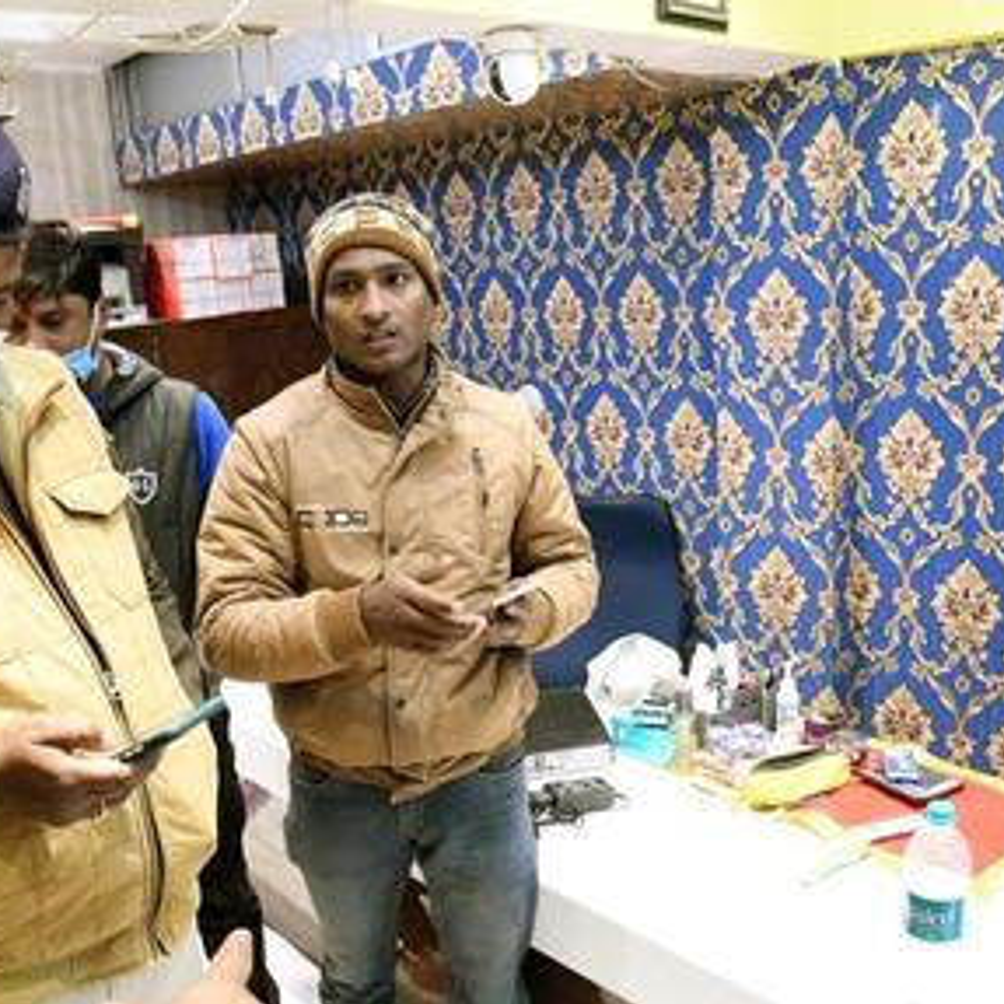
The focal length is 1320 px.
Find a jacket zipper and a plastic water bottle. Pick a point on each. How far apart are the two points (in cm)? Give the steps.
Jacket zipper: pixel (99, 666), depth ≈ 132.7 cm
Plastic water bottle: pixel (935, 876), depth ≈ 186.3 cm
Offset across the image ≈ 108.0 cm
Depth offset = 186.3 − 132.7 = 53.6 cm
Total distance = √(offset across the image² + depth offset²) = √(108.0² + 53.6²) = 120.6 cm
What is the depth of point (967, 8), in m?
2.58
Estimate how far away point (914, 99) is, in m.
2.71
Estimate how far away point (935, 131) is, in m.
2.70
